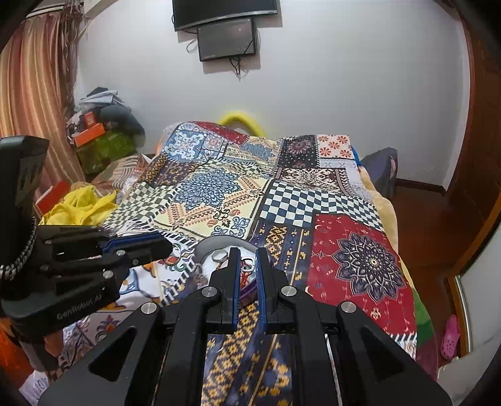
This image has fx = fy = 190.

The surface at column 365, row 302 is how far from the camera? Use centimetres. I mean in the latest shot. 16.8 centimetres
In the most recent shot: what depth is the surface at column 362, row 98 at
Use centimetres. 101.4 centimetres
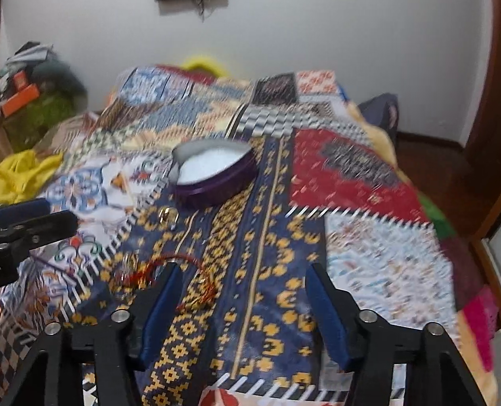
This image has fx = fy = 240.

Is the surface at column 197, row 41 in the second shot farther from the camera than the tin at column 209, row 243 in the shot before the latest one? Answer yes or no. Yes
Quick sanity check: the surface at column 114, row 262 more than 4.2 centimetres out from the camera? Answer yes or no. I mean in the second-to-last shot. Yes
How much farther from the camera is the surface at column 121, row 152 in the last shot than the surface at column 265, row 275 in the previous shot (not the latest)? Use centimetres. 24.2 centimetres
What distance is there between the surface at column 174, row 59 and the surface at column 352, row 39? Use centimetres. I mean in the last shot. 109.0 centimetres
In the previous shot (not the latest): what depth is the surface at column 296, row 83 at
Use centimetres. 108.2 centimetres
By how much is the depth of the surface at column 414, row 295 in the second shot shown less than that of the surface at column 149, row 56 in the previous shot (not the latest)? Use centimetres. 92.9 centimetres
